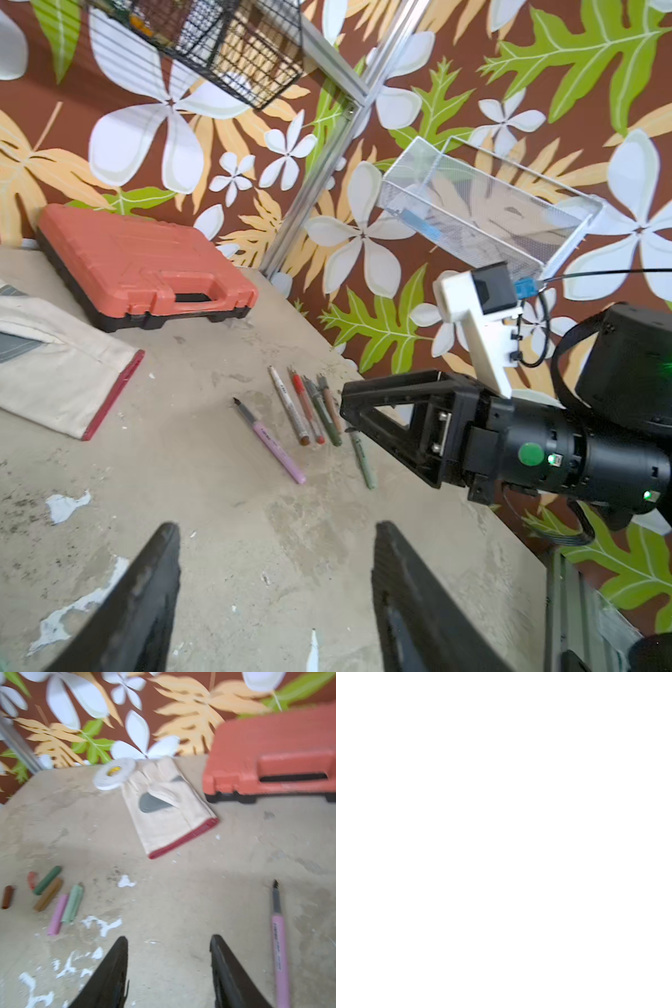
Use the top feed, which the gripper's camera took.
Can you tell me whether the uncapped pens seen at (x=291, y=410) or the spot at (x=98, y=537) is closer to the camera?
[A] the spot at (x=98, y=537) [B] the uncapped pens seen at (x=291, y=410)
A

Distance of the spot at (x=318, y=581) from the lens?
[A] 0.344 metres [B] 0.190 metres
A

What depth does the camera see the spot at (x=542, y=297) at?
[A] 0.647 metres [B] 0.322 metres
A

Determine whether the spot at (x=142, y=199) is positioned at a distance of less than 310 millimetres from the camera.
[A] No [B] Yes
A

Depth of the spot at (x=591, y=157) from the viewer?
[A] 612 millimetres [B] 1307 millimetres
A

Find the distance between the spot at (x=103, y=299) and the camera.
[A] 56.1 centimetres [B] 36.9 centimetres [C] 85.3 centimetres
B

